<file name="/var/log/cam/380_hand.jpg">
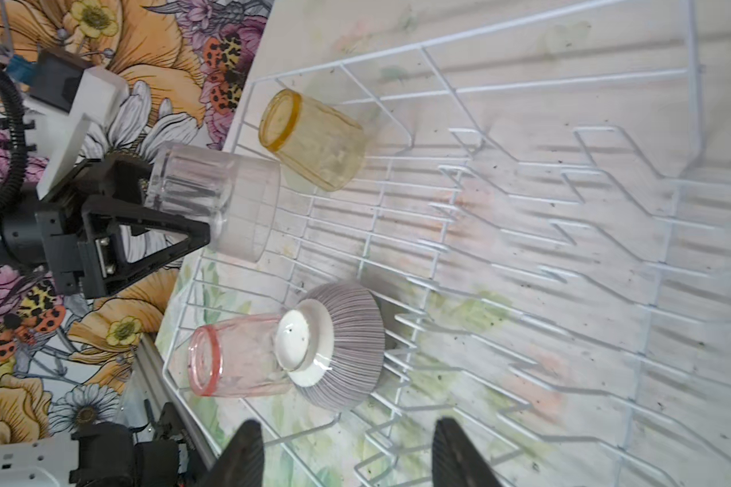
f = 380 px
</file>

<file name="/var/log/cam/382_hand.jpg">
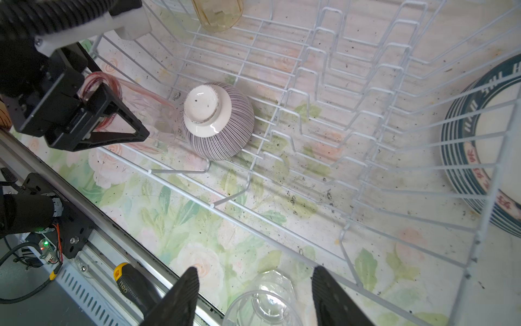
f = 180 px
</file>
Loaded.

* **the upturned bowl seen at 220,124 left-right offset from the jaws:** 0.04 m left
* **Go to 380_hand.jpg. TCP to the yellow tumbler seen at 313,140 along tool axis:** 0.31 m
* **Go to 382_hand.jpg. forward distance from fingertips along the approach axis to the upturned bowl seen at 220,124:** 0.17 m
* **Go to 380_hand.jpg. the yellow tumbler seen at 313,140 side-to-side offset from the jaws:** 0.03 m left
